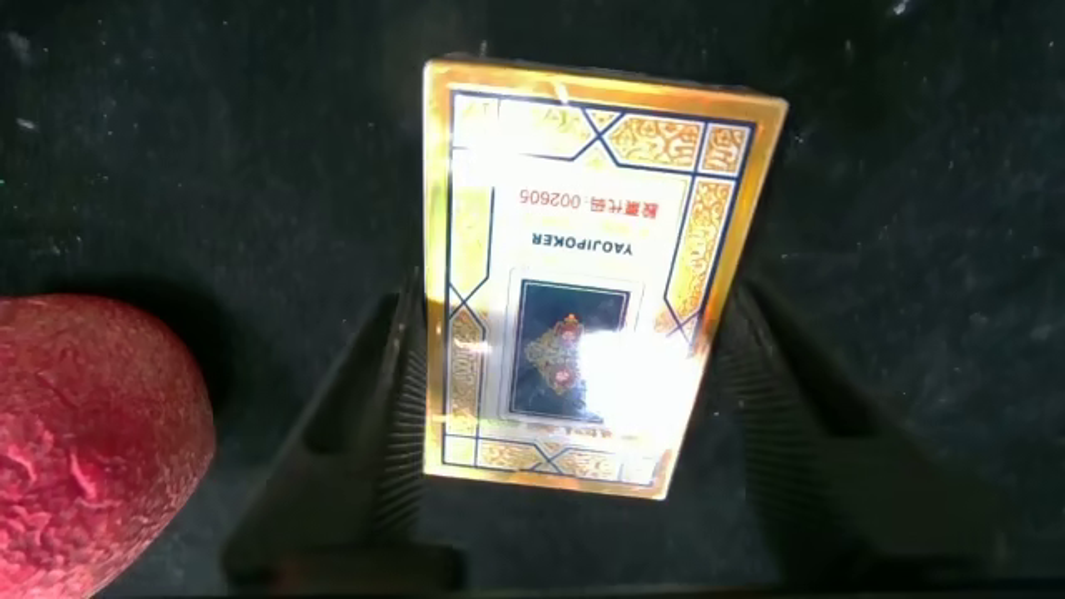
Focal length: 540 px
Can you tell whether the boxed card deck is broader than 10cm?
[A] No [B] Yes
-> [A]
Give me the direct distance from the peach seen at column 92, row 441 to the boxed card deck seen at column 574, row 275.
[A] 16.6cm [B] 9.8cm
-> [B]
